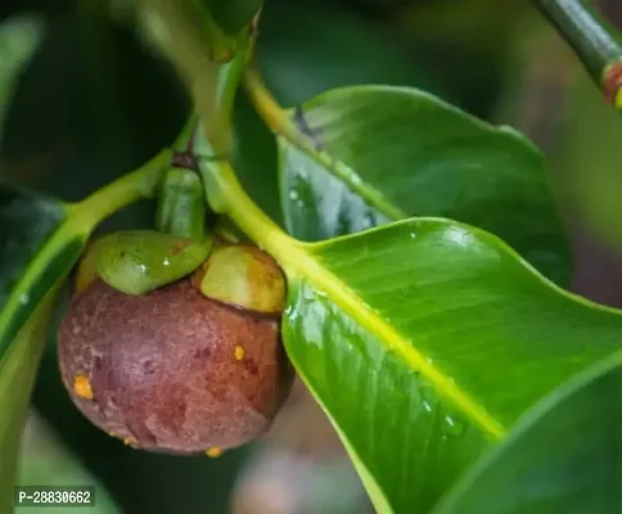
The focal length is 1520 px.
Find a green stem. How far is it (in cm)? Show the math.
Location: (120, 193)
Edge pixels: (72, 222), (171, 156)
Size in pixels = √((171 - 72)² + (222 - 156)²) = 119 px
Actual size ≈ 2.9 cm
Distance = focal length · actual size / size in pixels = 1520 · 2.9 / 119 = 37.0 cm
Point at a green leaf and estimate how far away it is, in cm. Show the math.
Location: (414, 171)
Edge pixels: (280, 140), (555, 207)
Size in pixels = √((555 - 280)² + (207 - 140)²) = 283 px
Actual size ≈ 7.0 cm
Distance = focal length · actual size / size in pixels = 1520 · 7.0 / 283 = 37.6 cm
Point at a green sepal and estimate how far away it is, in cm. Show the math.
Location: (147, 260)
Edge pixels: (97, 264), (208, 253)
Size in pixels = √((208 - 97)² + (264 - 253)²) = 112 px
Actual size ≈ 2.6 cm
Distance = focal length · actual size / size in pixels = 1520 · 2.6 / 112 = 35.3 cm
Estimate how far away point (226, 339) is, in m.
0.345
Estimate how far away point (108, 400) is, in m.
0.346
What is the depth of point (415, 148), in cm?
37.4
